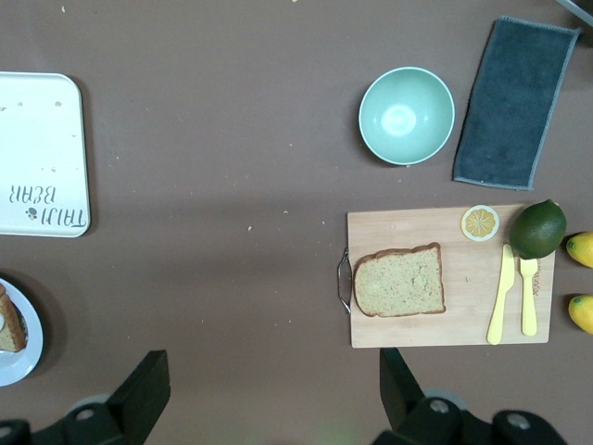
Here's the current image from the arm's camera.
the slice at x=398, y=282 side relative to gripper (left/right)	Right
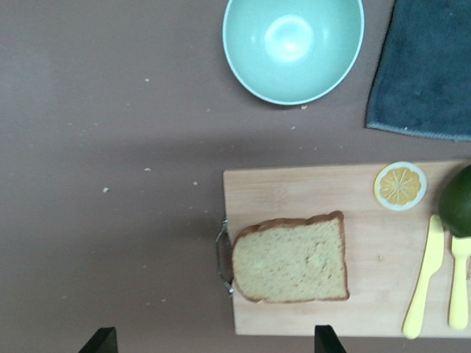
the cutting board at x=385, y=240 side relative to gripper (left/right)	Right
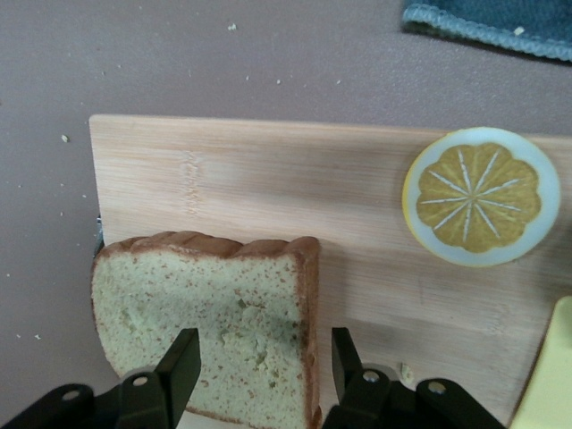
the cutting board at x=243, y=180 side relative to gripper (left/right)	Left
